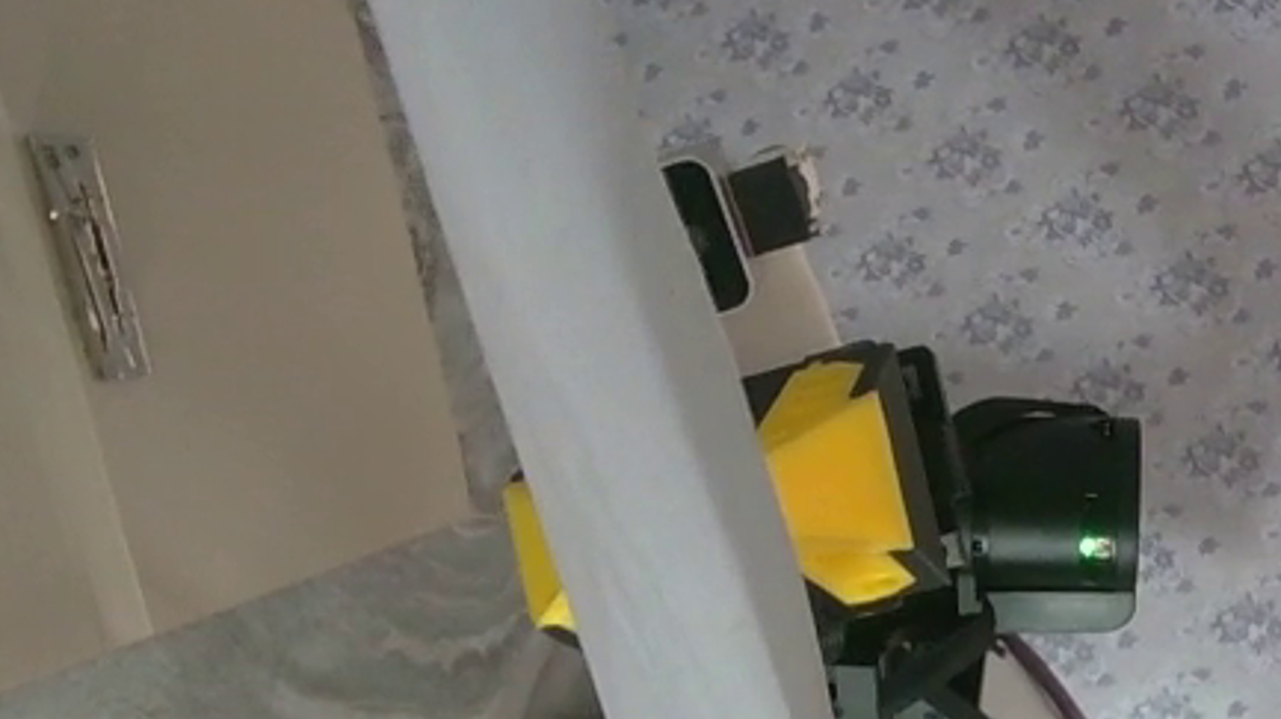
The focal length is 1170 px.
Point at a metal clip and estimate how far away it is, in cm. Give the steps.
Location: (78, 205)
Edges: (57, 136), (127, 380)
Size in pixels = √((127 − 57)² + (380 − 136)²) = 254 px
Actual size ≈ 10.1 cm
Depth = focal length × actual size / size in pixels = 1170 × 10.1 / 254 = 46.5 cm
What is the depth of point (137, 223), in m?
0.494
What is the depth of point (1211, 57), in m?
0.739
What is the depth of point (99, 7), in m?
0.493
